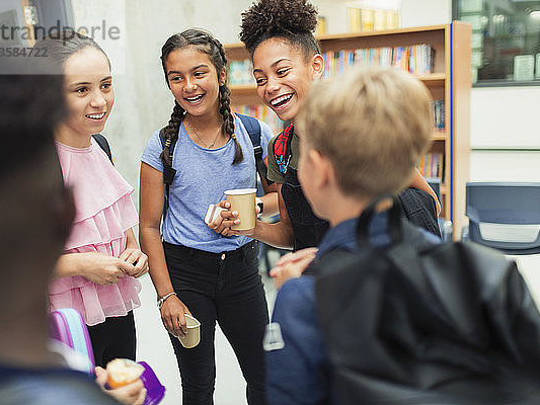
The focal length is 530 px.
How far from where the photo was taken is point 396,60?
4.58m

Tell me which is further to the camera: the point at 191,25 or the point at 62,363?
the point at 191,25

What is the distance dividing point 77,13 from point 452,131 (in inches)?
120

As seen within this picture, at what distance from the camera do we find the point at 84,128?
1.66 meters

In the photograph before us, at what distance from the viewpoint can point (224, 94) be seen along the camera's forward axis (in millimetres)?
2035

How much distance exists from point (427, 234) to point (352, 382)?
325 mm

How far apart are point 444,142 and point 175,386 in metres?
3.09

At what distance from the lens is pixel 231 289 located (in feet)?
6.35

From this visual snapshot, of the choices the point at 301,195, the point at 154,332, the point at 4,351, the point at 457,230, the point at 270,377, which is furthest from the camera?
the point at 457,230

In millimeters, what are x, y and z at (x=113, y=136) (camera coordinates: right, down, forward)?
(-1321, -562, 4540)

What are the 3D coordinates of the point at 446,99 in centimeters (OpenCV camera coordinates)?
(141, -82, 426)

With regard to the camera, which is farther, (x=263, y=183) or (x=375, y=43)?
(x=375, y=43)

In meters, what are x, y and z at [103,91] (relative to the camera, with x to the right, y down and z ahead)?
(-0.54, -0.36, 1.75)

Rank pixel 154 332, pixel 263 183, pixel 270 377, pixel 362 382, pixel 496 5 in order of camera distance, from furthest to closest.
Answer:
pixel 496 5 > pixel 154 332 > pixel 263 183 > pixel 270 377 > pixel 362 382

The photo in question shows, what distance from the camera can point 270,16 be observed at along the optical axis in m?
1.75

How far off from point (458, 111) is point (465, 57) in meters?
0.50

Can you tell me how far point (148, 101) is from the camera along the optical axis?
16.4 ft

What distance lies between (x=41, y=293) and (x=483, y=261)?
62cm

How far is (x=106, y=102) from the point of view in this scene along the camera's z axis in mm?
1729

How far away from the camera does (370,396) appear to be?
741 millimetres

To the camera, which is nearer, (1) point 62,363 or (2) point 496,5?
(1) point 62,363

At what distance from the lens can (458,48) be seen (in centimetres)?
423

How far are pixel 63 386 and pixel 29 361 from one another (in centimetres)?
7
